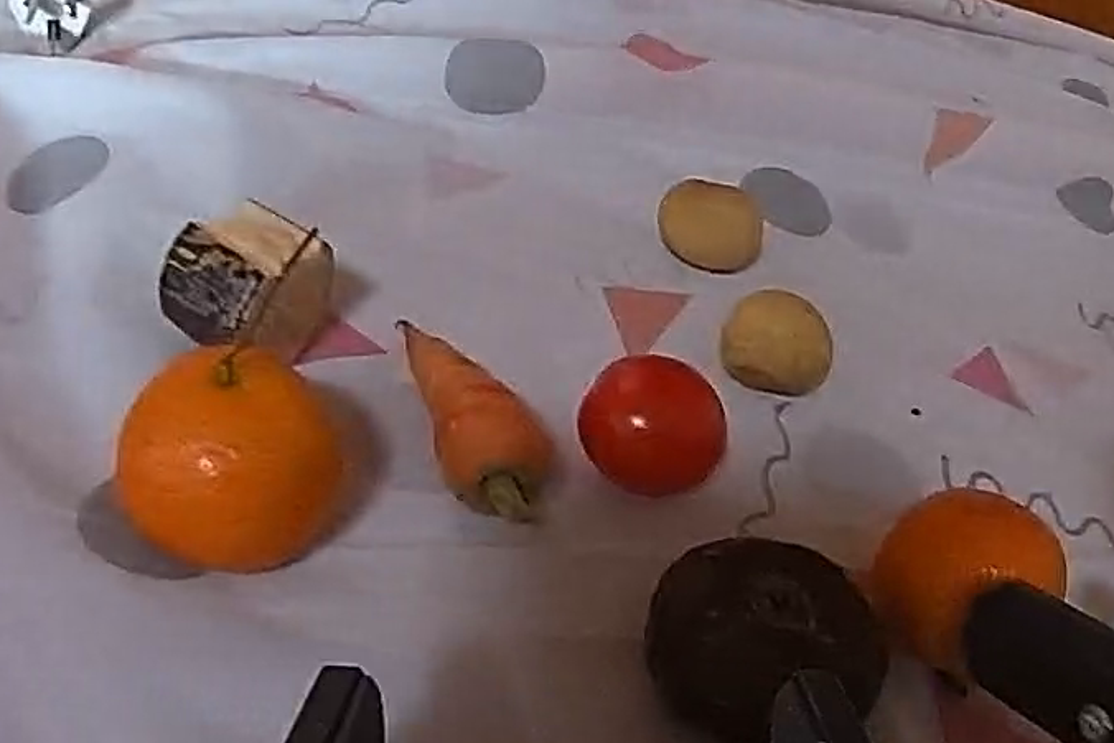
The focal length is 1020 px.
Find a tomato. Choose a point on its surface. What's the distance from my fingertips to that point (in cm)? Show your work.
Where the fingertips would meet: pixel (569, 688), depth ≈ 13.1 cm
Tomato: pixel (650, 424), depth ≈ 20.4 cm
Forward = object depth − fingertip depth = 20.4 − 13.1 = 7.3 cm
Right of the fingertips ≈ 1.6 cm
Down from the fingertips ≈ -3.5 cm
Total distance = √(forward² + right² + down²) = √(7.3² + 1.6² + (-3.5)²) = 8.3 cm
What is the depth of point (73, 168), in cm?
24.0
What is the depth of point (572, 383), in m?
0.236
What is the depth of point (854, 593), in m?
0.179
